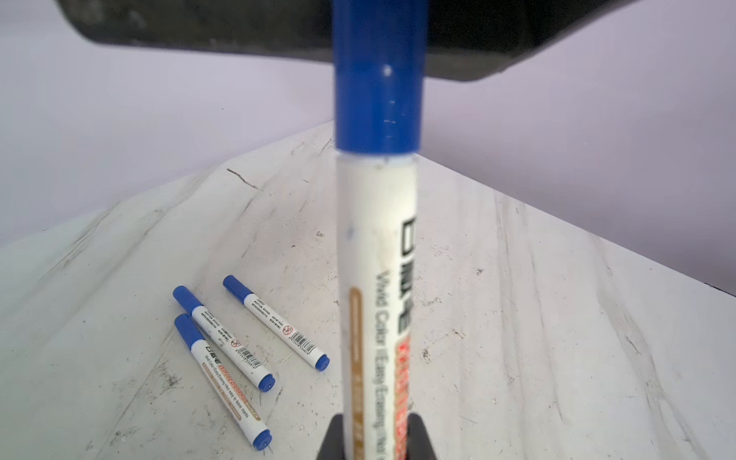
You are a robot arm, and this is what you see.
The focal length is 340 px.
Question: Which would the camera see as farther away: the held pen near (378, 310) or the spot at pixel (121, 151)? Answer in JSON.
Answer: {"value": "spot at pixel (121, 151)"}

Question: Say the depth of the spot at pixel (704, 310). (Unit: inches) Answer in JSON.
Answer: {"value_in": 15.5}

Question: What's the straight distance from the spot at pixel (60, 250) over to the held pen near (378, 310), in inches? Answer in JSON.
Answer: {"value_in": 18.2}

